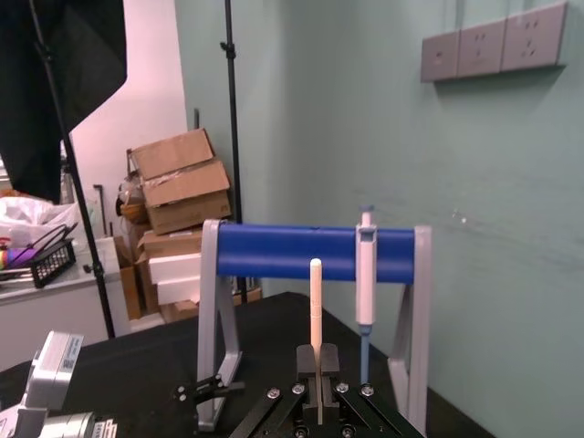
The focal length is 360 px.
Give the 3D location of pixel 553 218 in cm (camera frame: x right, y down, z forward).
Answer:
(44.9, -1.1, 62.0)

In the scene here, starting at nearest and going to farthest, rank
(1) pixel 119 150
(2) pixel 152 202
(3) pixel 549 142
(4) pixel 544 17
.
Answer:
(4) pixel 544 17, (3) pixel 549 142, (2) pixel 152 202, (1) pixel 119 150

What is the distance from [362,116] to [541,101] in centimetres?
45.1

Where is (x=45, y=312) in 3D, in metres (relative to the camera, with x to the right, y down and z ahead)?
(-0.744, 0.261, 1.058)

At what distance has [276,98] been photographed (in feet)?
4.467

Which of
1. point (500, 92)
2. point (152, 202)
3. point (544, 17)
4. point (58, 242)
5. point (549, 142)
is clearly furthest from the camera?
point (152, 202)

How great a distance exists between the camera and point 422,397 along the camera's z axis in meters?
0.454

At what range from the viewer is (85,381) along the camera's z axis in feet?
1.880

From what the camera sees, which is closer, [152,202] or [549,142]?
[549,142]

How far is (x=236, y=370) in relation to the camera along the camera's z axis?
597mm

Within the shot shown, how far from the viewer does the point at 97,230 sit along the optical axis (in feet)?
7.587

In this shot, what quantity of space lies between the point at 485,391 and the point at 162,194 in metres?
1.429

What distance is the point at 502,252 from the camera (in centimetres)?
70.8

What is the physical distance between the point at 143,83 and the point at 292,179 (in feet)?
4.996

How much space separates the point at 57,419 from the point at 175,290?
138.6cm

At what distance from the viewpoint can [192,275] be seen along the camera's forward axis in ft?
5.557

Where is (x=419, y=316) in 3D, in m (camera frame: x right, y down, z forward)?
(0.156, 0.115, 0.451)

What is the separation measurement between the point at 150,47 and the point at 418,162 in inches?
82.86

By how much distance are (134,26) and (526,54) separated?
232.6 centimetres

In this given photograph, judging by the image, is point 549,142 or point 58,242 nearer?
point 549,142

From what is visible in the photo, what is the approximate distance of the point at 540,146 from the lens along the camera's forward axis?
2.031 ft

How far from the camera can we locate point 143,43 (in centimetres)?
223.7

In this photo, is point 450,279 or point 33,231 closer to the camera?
point 450,279
